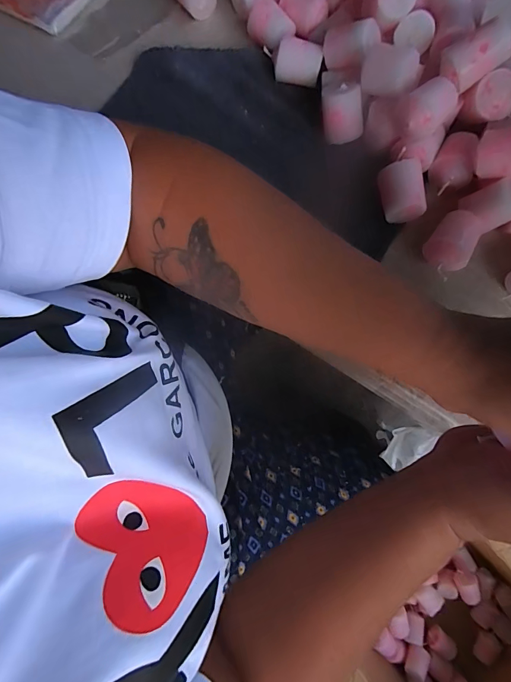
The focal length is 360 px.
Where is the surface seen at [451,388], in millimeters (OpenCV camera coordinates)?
(88, 21, 158)

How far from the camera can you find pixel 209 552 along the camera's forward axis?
0.698 ft

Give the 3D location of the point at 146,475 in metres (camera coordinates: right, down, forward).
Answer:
(-0.055, 0.068, 0.187)

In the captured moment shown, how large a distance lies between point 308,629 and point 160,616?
3.87 inches

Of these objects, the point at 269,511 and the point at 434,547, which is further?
the point at 269,511

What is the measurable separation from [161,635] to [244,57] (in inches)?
18.16

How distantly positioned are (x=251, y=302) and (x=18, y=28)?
47.2cm

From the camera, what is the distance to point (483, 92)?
293 millimetres

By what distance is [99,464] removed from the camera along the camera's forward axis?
0.562 ft

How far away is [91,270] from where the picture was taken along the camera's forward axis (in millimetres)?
195

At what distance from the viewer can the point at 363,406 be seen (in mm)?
980

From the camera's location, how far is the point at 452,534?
0.193 meters

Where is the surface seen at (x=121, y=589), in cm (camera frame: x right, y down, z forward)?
(-5.9, 11.0, 16.5)

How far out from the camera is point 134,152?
7.47 inches

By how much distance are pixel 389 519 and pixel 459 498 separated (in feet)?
0.143

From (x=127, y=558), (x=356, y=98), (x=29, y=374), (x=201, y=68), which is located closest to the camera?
(x=29, y=374)

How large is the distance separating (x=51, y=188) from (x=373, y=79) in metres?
0.290

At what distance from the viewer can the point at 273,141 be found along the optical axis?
0.348 m

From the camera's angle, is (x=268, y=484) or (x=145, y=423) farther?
(x=268, y=484)

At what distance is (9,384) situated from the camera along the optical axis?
137mm

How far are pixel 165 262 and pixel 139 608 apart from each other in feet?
0.555

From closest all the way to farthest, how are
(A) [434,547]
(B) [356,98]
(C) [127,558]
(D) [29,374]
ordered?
(D) [29,374] → (C) [127,558] → (A) [434,547] → (B) [356,98]
